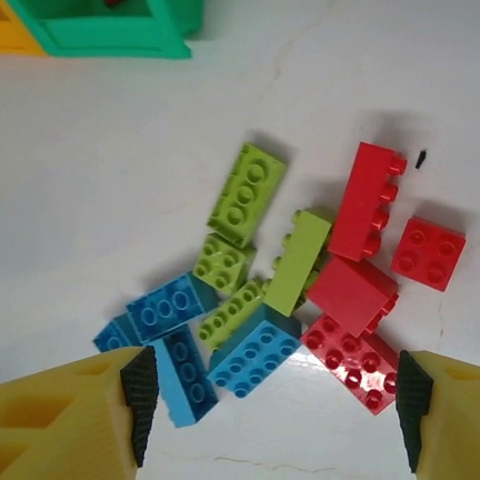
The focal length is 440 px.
If a tool sits on the left side of the blue lego @ 188,393 in the camera's view and pushes it sideways, will the blue lego @ 188,393 move away from the gripper? Answer: no
To put a marker next to the blue brick @ 265,341 on the side farthest from the blue lego @ 188,393, should it go on the left or right of the blue brick @ 265,341 in the photo? Answer: right
